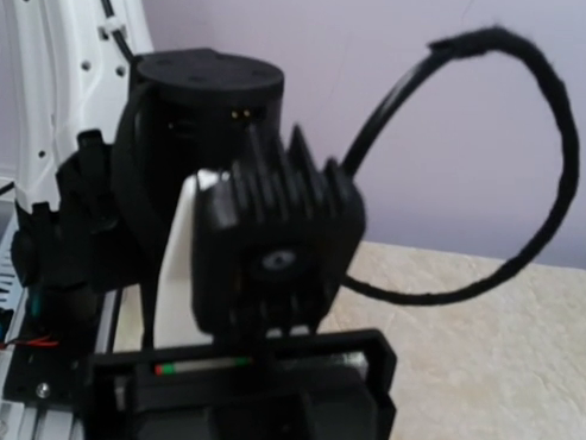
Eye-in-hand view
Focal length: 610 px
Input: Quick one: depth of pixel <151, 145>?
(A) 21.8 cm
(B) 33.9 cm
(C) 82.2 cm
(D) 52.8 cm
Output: A
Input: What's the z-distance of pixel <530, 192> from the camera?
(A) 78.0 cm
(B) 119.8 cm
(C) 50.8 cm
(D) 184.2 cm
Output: A
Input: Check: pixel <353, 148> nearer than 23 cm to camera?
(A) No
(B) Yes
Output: B
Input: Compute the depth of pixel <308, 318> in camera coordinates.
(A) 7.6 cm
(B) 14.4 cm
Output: B
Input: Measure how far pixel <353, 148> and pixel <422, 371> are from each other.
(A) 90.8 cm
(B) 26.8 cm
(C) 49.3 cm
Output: C
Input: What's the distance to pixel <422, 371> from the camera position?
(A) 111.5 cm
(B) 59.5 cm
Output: B
